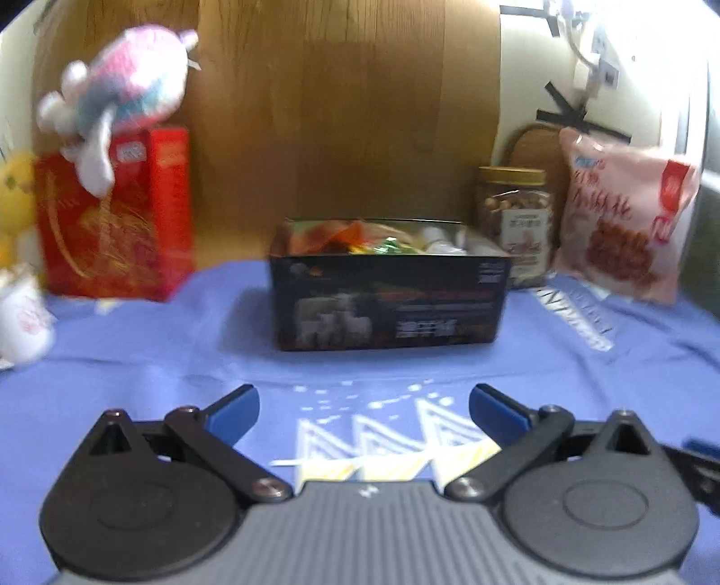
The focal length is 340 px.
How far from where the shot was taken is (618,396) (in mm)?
220

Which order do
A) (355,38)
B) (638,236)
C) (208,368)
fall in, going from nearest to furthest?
(208,368) → (355,38) → (638,236)

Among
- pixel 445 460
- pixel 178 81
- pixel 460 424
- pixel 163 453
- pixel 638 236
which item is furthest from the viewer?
pixel 638 236

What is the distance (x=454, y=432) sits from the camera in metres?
0.209

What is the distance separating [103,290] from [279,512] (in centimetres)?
41.8

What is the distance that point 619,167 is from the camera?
13.63 inches

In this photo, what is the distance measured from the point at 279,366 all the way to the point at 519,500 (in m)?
0.227

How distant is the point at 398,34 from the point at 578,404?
1.499 feet

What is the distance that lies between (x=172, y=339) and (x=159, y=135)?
21.7 centimetres

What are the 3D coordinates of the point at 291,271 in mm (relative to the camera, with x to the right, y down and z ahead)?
(-58, -28, 247)

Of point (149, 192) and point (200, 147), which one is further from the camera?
point (200, 147)

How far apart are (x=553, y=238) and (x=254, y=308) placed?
0.457 meters

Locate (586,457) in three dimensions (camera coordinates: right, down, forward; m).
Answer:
(0.051, 0.035, 0.061)

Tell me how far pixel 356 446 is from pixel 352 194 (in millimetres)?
345

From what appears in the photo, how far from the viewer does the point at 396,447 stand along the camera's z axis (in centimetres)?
19.8

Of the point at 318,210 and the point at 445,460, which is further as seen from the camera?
the point at 318,210

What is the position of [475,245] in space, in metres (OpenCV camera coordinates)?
(0.113, -0.068, 0.340)

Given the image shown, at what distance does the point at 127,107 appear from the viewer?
8.88 inches

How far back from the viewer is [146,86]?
0.224 m

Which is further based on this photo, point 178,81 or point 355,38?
point 355,38

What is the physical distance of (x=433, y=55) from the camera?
34.0 cm

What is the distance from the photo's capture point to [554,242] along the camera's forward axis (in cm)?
47.9

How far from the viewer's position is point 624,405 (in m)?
0.210
